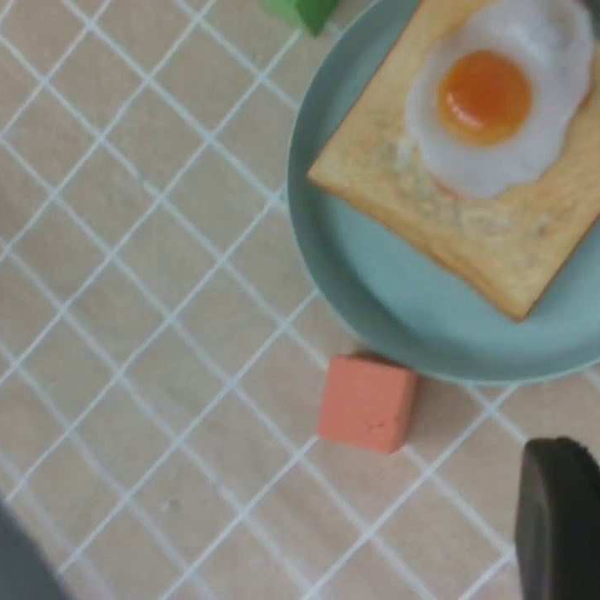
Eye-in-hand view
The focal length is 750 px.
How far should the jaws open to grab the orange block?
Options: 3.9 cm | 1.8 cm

3.9 cm

